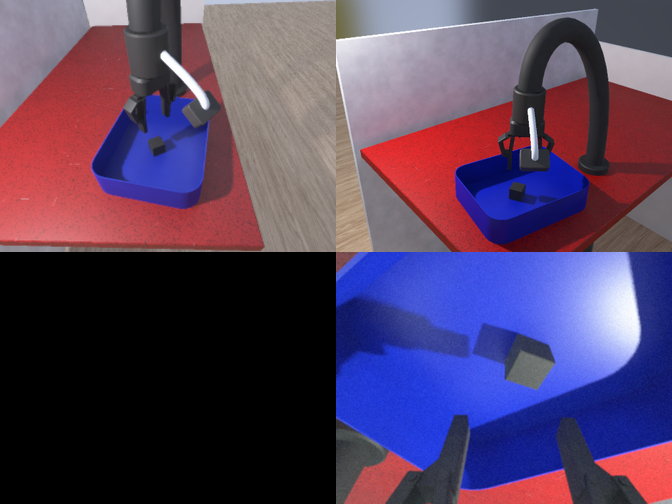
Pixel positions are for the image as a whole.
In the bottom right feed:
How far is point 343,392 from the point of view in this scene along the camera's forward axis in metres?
0.165

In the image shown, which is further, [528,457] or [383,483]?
[383,483]

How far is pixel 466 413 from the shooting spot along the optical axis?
245mm

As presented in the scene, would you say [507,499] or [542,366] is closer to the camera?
[542,366]

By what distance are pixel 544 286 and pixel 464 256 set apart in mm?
64

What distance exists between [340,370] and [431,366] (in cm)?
7.5

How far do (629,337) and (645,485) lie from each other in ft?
1.136

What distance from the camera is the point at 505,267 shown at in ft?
0.479

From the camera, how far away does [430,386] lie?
219mm

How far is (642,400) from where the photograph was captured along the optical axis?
0.208 m

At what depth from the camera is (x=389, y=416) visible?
0.193 meters

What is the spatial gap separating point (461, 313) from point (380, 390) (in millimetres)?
115

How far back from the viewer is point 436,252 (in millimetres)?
141

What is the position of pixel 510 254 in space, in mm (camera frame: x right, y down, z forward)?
(5, -90, 141)

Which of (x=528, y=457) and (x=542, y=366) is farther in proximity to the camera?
(x=528, y=457)

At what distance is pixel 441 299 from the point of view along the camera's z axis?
161 mm

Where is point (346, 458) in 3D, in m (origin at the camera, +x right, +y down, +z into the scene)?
(-0.195, 0.099, 0.240)
